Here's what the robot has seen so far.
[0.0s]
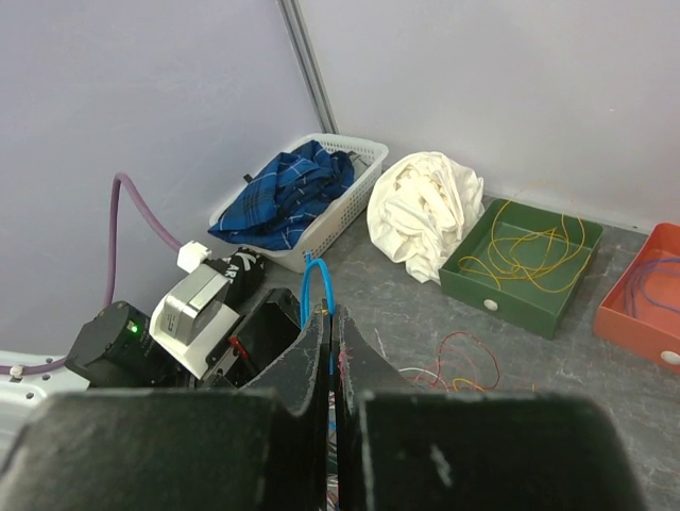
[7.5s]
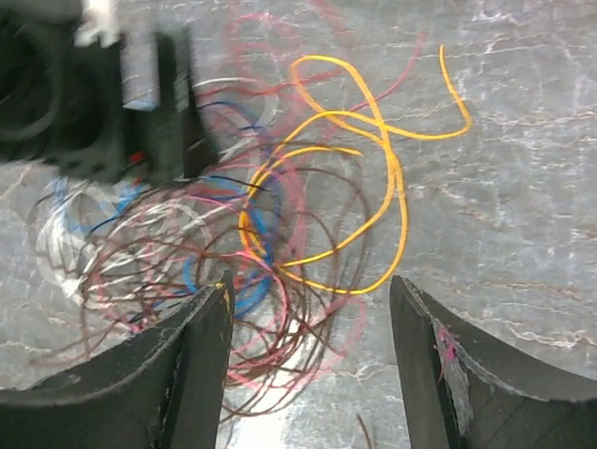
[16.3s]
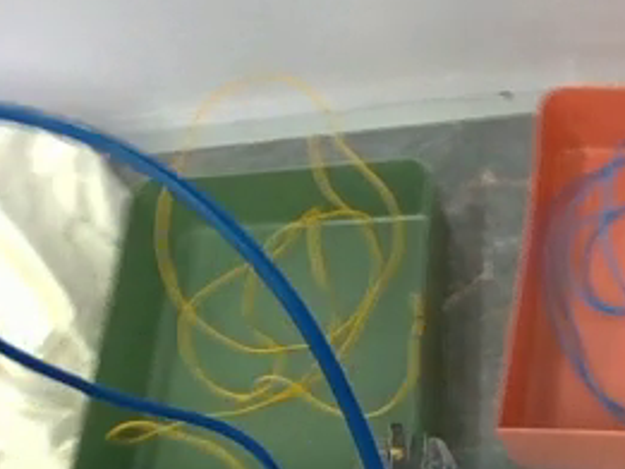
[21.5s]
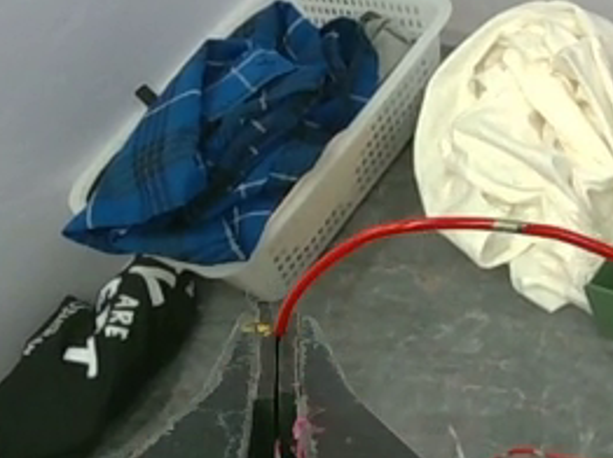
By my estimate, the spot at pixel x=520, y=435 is 65.6 cm from the camera.
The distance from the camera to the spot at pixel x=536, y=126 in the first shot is 70.3 cm.
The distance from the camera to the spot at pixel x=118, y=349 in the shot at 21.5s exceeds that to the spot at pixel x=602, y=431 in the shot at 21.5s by 14.6 cm.
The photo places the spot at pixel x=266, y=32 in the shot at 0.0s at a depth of 85.1 cm.
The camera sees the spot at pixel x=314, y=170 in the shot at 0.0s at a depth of 75.4 cm.
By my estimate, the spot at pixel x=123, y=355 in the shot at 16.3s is 54.1 cm from the camera.
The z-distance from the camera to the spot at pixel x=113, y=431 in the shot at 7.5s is 6.2 cm.
